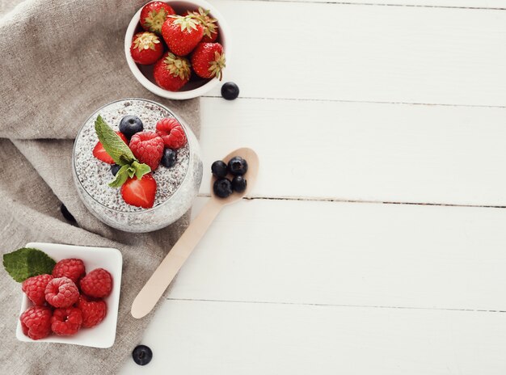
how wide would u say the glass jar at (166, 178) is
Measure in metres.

About 0.094 metres

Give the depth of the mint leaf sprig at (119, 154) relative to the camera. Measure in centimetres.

About 54.5 centimetres

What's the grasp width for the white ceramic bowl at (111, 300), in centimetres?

About 7.5 centimetres

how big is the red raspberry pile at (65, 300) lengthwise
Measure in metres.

About 0.074 metres

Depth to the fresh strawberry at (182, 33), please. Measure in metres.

About 0.595 metres

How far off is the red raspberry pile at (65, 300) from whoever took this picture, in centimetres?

About 56.7 centimetres

